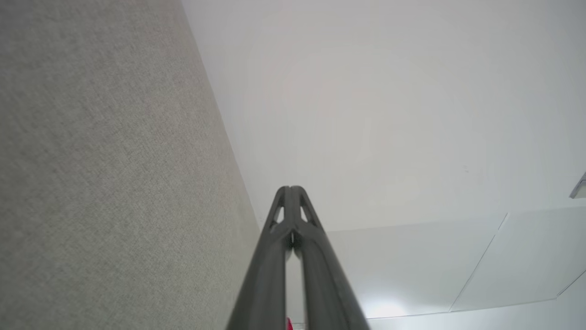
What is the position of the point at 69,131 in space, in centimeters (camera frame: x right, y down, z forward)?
(-13.7, -1.5, 13.5)

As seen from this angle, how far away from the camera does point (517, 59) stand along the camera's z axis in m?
0.42

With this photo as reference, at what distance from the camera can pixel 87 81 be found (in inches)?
5.86

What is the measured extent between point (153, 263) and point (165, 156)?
97 millimetres

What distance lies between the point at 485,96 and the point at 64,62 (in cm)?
66.0

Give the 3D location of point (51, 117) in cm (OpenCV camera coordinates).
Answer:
(-14.0, -2.2, 12.5)

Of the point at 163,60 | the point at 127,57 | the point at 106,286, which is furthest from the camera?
the point at 163,60

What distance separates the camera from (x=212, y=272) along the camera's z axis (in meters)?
0.29

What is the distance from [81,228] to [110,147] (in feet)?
0.19

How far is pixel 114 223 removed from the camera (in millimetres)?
159

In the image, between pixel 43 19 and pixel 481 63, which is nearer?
pixel 43 19

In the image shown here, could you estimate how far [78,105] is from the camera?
0.14m

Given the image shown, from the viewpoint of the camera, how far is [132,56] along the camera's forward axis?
0.639 feet

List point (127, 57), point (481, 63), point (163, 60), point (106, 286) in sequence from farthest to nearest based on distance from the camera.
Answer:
point (481, 63) > point (163, 60) > point (127, 57) > point (106, 286)

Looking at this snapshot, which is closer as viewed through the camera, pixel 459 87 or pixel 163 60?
pixel 163 60

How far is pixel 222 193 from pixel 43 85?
24.9 centimetres

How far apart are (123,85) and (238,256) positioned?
1.007ft

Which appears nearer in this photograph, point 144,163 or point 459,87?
point 144,163

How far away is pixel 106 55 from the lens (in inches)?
6.54

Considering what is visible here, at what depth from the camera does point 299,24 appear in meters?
0.45

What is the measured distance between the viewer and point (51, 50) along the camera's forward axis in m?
0.13

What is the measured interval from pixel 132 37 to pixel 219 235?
0.828 ft

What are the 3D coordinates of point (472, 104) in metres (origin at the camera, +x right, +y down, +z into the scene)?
(0.403, -0.114, 0.483)
